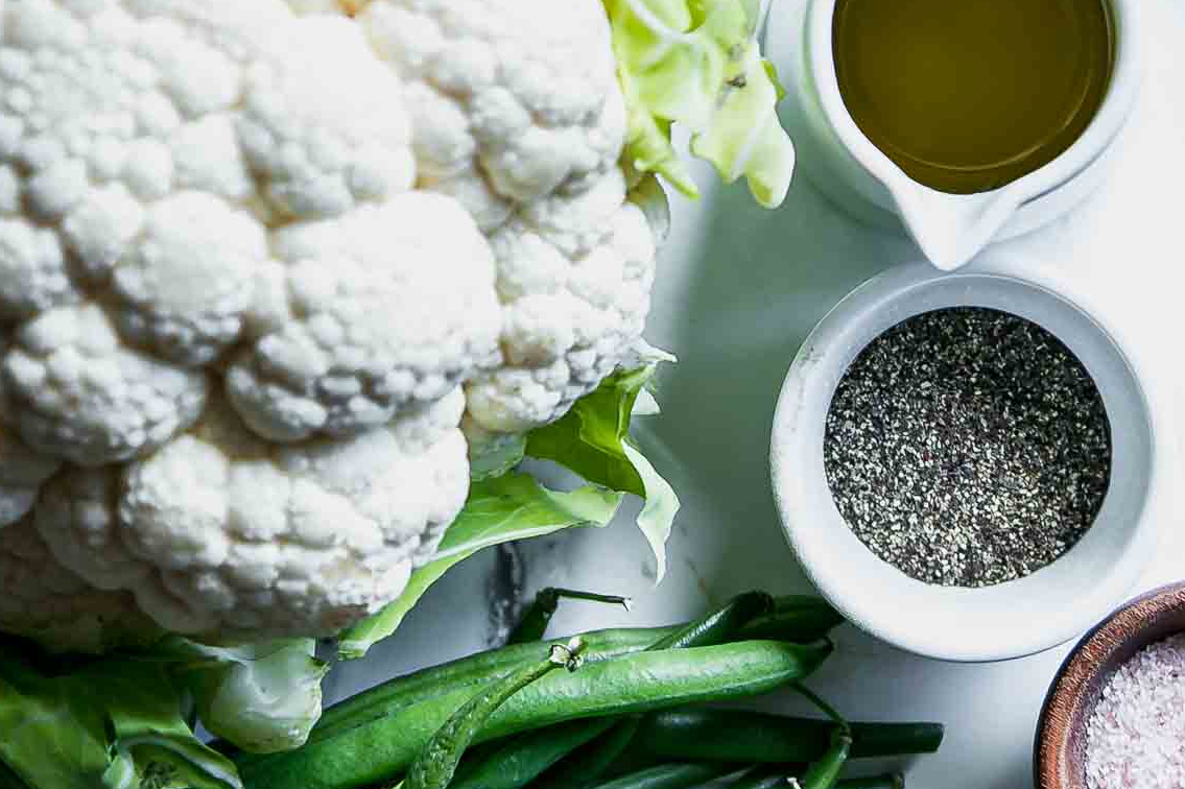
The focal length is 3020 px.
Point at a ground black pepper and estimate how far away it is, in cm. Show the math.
Pixel: (967, 448)
Endpoints: (829, 413), (1108, 482)
Apparent size = √((1108 - 829)² + (482 - 413)²) = 287 px
True size ≈ 4.6 cm
Depth = focal length × true size / apparent size = 3020 × 4.6 / 287 = 48.4 cm
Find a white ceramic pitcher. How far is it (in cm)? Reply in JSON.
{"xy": [861, 156], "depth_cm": 46.2}
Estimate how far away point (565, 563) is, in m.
0.496
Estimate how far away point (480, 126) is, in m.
0.411
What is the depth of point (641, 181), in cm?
44.7
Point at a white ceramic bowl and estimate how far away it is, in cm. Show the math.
Pixel: (1005, 601)
Endpoints: (848, 294), (1069, 635)
Apparent size = √((1069 - 848)² + (635 - 294)²) = 406 px
True size ≈ 6.4 cm
Depth = focal length × true size / apparent size = 3020 × 6.4 / 406 = 47.6 cm
